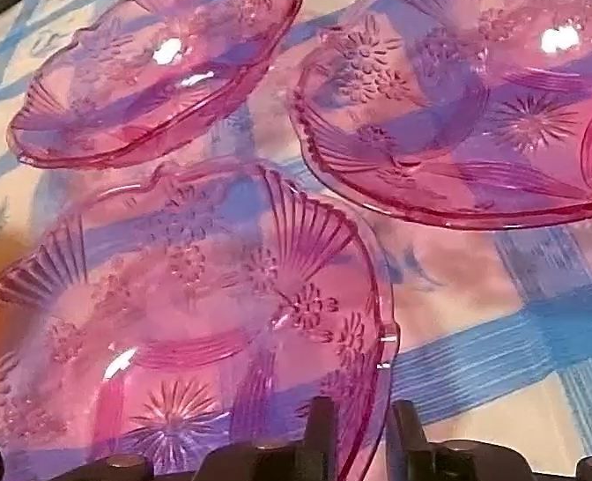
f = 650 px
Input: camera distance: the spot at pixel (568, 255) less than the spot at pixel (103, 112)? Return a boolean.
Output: True
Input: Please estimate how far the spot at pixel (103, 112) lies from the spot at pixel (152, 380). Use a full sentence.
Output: Between the spot at pixel (103, 112) and the spot at pixel (152, 380), the distance is 21.4 centimetres.
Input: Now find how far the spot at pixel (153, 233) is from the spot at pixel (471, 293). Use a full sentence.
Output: The direct distance between the spot at pixel (471, 293) and the spot at pixel (153, 233) works out to 14.1 centimetres.
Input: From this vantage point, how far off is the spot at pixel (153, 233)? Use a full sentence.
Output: The camera is separated from the spot at pixel (153, 233) by 28.6 centimetres.
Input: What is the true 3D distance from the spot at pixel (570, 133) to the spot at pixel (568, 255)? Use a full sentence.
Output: The distance of the spot at pixel (570, 133) from the spot at pixel (568, 255) is about 6.2 centimetres.
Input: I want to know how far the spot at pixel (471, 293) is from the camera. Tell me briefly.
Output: The spot at pixel (471, 293) sits 21.9 centimetres from the camera.
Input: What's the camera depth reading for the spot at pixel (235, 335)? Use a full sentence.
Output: Seen from the camera, the spot at pixel (235, 335) lies at a depth of 24.6 centimetres.
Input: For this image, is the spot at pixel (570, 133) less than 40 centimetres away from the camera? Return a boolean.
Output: True
